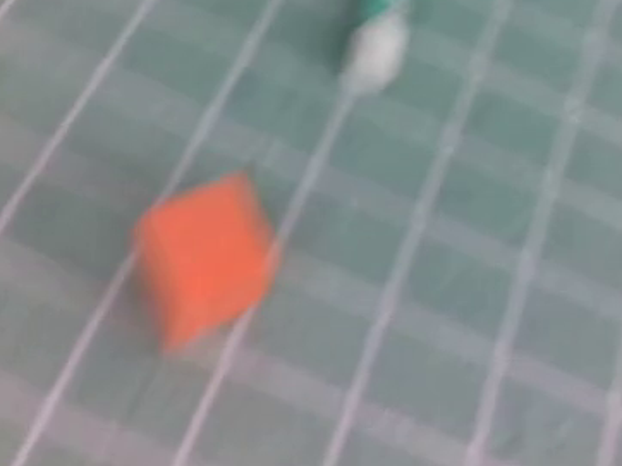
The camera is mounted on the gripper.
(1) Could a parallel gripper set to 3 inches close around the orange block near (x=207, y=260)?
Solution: yes
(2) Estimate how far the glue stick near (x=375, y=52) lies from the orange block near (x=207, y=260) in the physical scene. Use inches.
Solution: 5.1
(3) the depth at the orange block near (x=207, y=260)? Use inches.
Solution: 14.1
